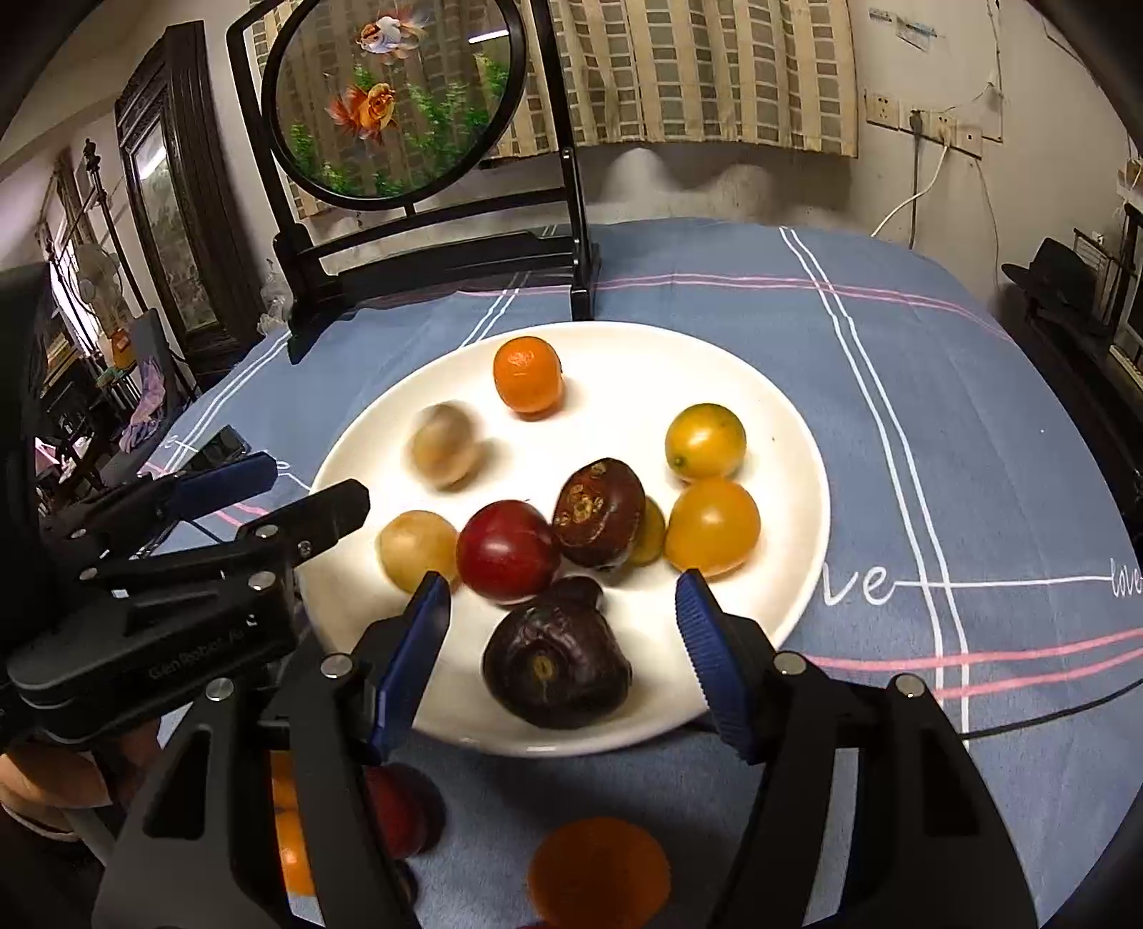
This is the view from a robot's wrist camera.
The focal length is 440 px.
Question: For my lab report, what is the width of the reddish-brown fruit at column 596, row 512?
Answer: 0.034 meters

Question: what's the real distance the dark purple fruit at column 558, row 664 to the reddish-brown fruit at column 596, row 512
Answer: 0.057 meters

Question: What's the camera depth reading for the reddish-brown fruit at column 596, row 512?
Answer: 0.157 meters

